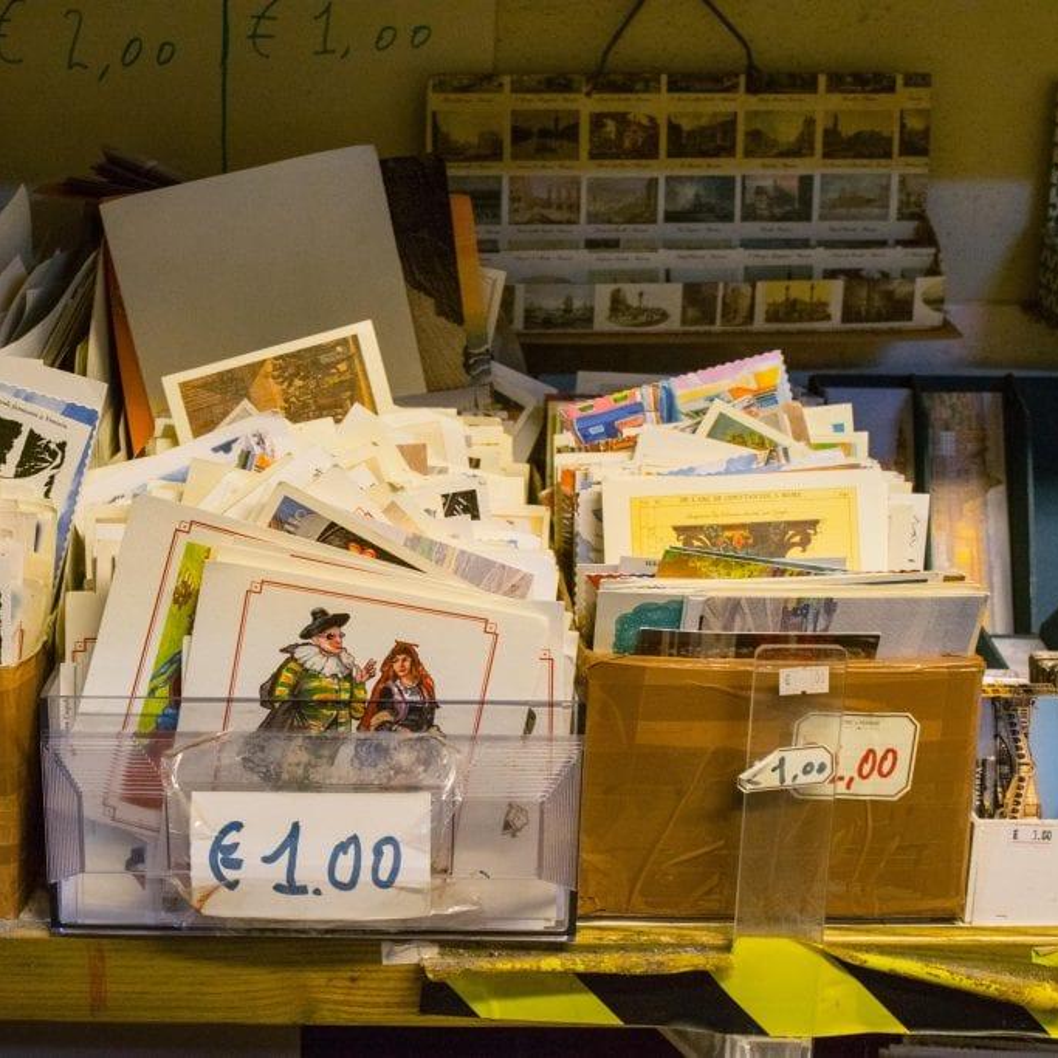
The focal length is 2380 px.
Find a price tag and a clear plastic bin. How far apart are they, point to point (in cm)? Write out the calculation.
Price tag: at (309, 854), depth ~ 112.1 cm
Clear plastic bin: at (313, 821), depth ~ 111.6 cm
Gap across the image ~ 1.6 cm
Depth gap = 112.1 - 111.6 = 0.5 cm
Distance = sqrt(gap across the image**2 + depth gap**2) = sqrt(1.6**2 + 0.5**2) = 1.7 cm
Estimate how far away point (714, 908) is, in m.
1.179
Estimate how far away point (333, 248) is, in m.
1.505
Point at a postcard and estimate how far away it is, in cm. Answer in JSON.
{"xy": [350, 657], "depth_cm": 113.0}
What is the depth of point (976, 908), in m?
1.175
